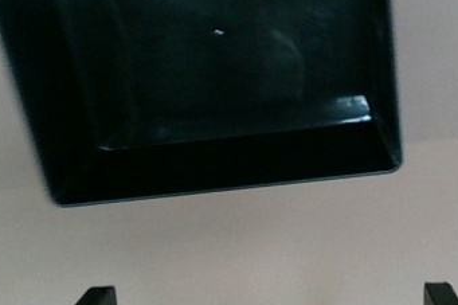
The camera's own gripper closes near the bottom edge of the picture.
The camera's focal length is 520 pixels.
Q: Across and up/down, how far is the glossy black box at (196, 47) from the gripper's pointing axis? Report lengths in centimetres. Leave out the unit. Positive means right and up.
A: [-9.5, 7.3]
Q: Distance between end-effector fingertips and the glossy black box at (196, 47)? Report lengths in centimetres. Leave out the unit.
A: 38.8
